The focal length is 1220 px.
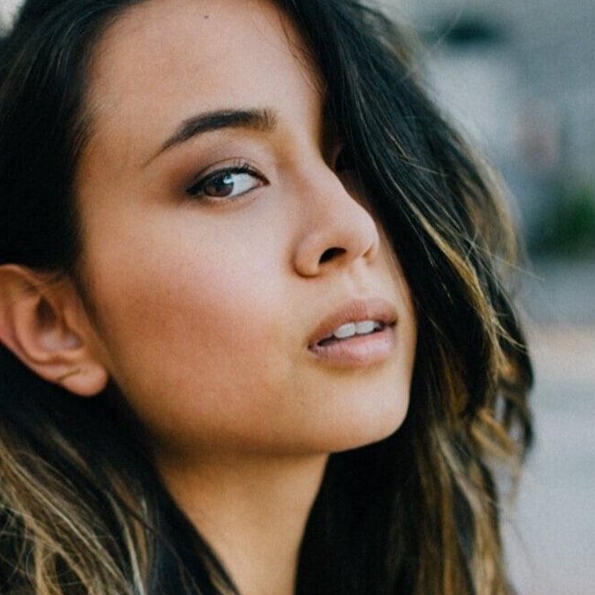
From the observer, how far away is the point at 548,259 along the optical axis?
2577cm

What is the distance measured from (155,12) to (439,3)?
4084 centimetres

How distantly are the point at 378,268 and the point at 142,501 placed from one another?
0.39 m

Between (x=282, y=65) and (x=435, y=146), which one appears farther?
(x=435, y=146)

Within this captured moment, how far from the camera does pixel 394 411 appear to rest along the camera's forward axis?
1.45 m

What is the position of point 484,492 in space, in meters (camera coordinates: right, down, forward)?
(0.29, 0.30, 1.90)

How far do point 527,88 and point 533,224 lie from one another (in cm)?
1480

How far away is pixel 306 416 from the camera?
1395 millimetres

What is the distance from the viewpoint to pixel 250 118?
138 centimetres

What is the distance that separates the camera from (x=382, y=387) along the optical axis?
1432mm

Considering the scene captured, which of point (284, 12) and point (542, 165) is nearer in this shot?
point (284, 12)

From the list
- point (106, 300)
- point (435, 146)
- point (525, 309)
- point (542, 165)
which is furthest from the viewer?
point (542, 165)

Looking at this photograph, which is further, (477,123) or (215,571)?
(477,123)

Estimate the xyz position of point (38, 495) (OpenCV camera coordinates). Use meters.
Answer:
(-0.30, 0.23, 1.38)

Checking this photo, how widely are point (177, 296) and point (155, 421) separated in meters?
0.18

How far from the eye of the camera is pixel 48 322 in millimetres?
1467

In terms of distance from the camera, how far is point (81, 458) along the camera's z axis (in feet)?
4.72

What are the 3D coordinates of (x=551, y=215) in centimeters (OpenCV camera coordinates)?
(539, -172, 2684)

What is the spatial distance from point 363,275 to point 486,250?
32cm

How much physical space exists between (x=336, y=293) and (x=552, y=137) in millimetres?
34585

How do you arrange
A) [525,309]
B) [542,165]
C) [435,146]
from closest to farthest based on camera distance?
[435,146]
[525,309]
[542,165]

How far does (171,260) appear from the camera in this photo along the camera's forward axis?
1346 millimetres

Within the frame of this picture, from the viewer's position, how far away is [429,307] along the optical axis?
4.99ft
